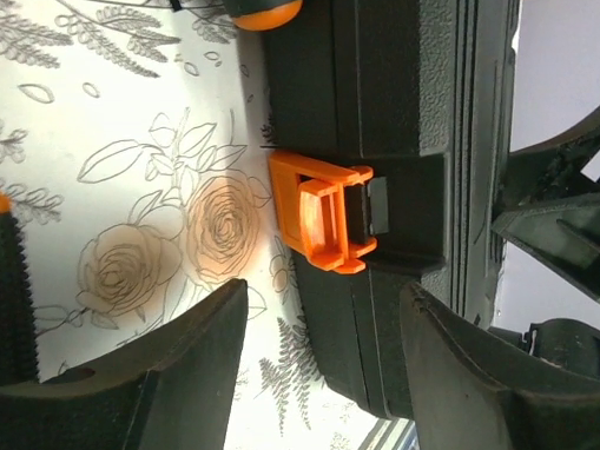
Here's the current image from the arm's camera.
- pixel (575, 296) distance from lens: 73 centimeters
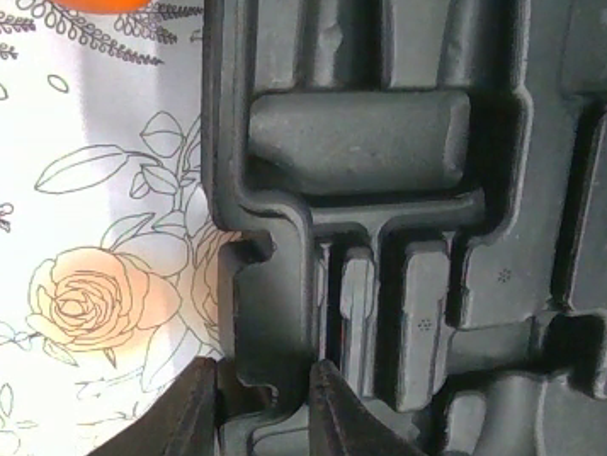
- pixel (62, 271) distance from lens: 14 centimeters
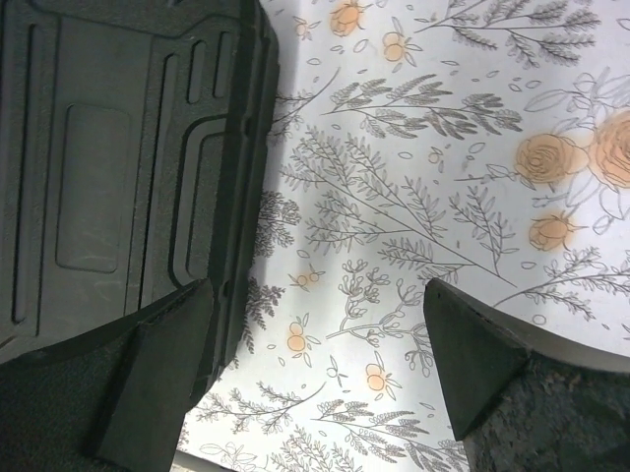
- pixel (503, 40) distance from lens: 21 centimeters
